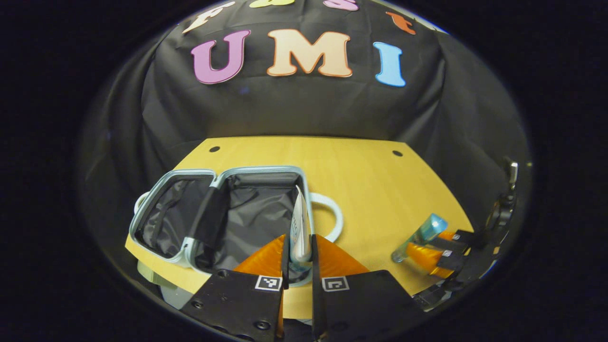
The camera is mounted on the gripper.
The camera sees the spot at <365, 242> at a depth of 28.9 centimeters.
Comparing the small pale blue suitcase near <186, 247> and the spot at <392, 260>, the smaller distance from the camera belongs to the small pale blue suitcase near <186, 247>.
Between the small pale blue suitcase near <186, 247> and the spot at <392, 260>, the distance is 42.1 centimeters.
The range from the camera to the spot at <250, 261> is 8.3 centimeters.
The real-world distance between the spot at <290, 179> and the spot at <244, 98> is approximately 46.3 centimeters.
